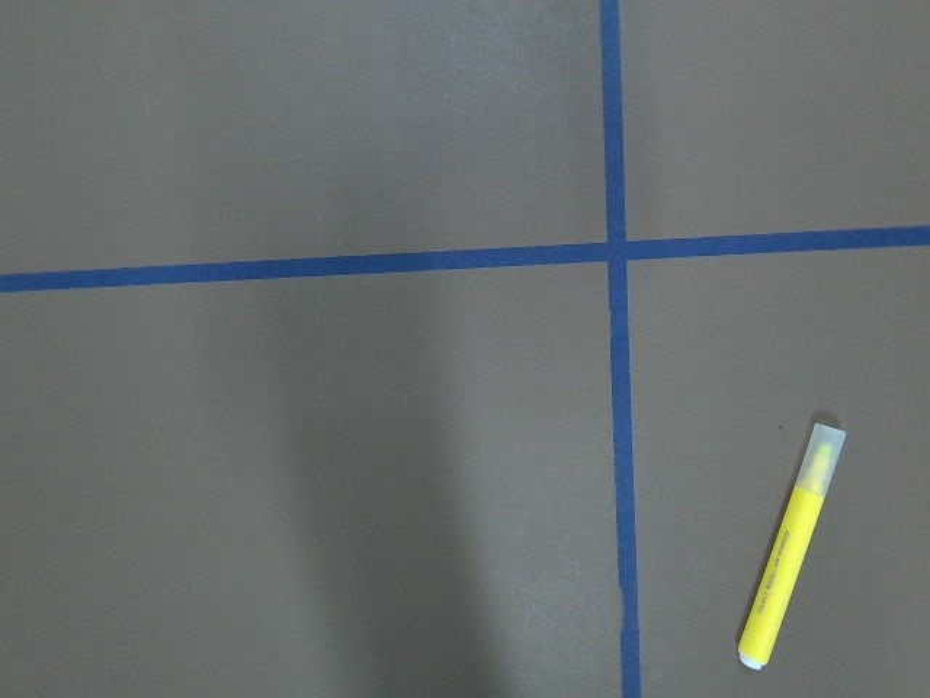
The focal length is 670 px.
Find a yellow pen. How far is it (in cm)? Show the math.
Pixel: (776, 585)
Endpoints: (748, 667), (831, 427)
Size in pixels = sqrt((831 - 748)^2 + (667 - 427)^2) = 254 px
Real size ≈ 13.2 cm
Distance = focal length * real size / size in pixels = 670 * 13.2 / 254 = 34.8 cm
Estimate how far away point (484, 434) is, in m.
0.37
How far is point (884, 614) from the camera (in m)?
0.36
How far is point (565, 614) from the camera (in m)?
0.37
